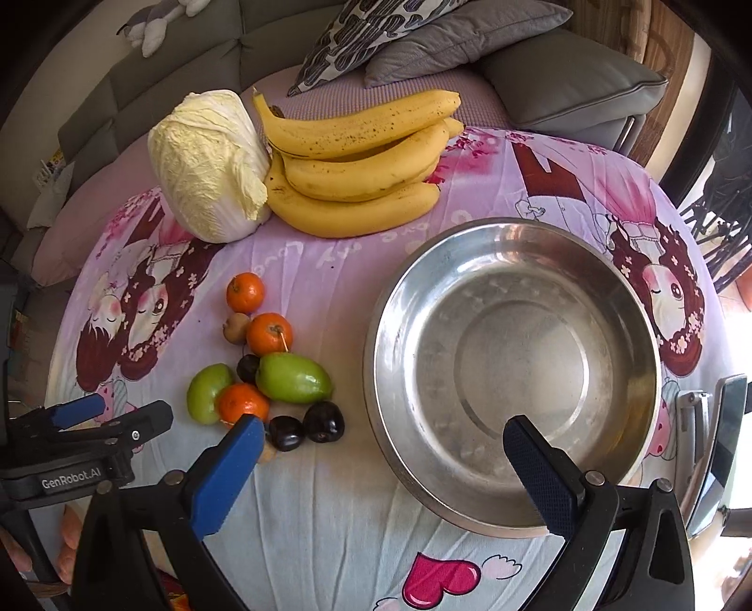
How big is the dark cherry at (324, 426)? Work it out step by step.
Actual size ≈ 2.9 cm
Edges: (318, 402), (328, 442)
Size in the image = sqrt((328 - 318)^2 + (442 - 402)^2) = 41 px
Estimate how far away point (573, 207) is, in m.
0.247
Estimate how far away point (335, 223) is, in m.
0.251
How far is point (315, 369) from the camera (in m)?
0.203
